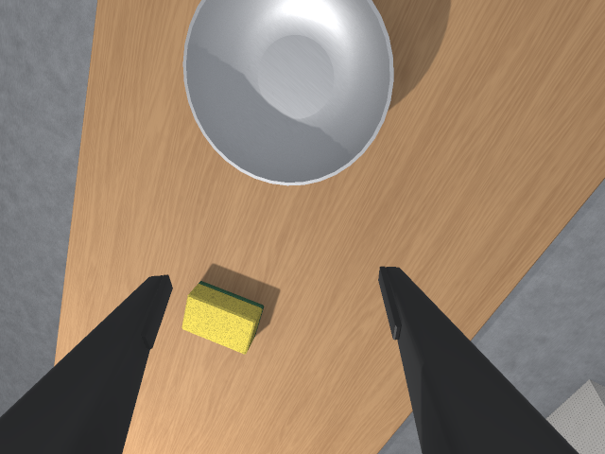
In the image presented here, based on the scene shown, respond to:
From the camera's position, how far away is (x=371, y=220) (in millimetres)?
418

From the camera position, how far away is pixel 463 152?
1.213 ft

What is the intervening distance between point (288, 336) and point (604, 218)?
3.892 ft

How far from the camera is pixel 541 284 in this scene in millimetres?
1334

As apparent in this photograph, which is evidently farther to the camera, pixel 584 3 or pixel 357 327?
pixel 357 327

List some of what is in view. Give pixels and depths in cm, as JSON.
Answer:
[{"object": "bowl", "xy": [288, 83], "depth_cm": 37.7}, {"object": "sponge", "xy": [222, 317], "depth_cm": 47.4}]

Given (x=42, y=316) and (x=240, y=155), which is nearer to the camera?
(x=240, y=155)

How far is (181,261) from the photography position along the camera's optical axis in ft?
1.64

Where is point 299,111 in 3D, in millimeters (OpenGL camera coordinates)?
(-3, 113, -385)

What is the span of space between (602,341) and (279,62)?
5.113 ft

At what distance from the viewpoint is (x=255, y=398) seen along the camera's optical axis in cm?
56.8

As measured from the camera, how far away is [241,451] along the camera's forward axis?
0.62 m

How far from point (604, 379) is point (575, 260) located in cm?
51.0

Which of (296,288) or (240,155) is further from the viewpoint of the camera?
(296,288)

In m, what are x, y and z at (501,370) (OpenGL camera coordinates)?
(0.761, -0.548, -1.505)

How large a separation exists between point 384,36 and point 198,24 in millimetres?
158

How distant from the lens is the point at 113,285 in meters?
0.54

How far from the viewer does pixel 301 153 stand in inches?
15.32
